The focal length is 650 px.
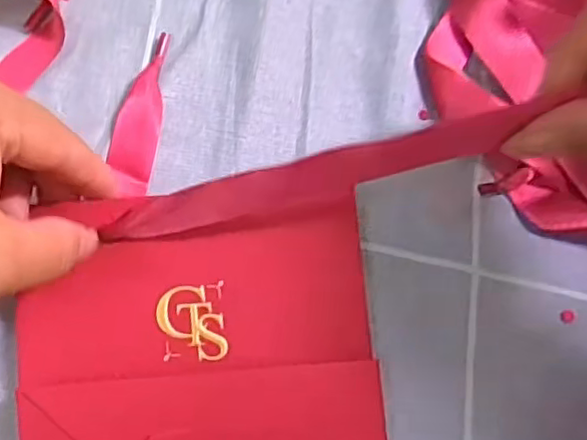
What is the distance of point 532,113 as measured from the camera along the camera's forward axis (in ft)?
0.723

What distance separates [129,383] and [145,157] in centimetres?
9.7

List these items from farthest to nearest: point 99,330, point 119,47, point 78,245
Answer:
point 119,47, point 99,330, point 78,245

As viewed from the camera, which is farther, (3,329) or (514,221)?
(514,221)

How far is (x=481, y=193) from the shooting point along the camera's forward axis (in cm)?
30.4

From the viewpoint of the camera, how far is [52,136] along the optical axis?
0.206 meters

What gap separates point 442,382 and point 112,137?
0.565 ft

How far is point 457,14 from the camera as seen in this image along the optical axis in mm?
318

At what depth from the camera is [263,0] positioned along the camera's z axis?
1.003ft

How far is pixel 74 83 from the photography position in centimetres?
27.8

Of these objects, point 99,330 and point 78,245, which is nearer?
point 78,245

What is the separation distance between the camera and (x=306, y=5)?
310mm

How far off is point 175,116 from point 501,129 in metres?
0.132

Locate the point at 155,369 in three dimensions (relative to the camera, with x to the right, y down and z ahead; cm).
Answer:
(-5.5, 5.9, 24.5)

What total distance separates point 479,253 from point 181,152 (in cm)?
13.4

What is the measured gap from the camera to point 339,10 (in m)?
0.314

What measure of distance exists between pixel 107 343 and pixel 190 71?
0.421 ft

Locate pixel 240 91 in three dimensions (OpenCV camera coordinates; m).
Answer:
(-0.025, -0.057, 0.292)

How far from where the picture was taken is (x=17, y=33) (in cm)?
27.9

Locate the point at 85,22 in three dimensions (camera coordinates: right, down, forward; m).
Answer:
(-0.096, -0.091, 0.288)

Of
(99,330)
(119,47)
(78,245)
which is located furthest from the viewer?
(119,47)

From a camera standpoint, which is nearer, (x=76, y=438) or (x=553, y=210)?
(x=76, y=438)
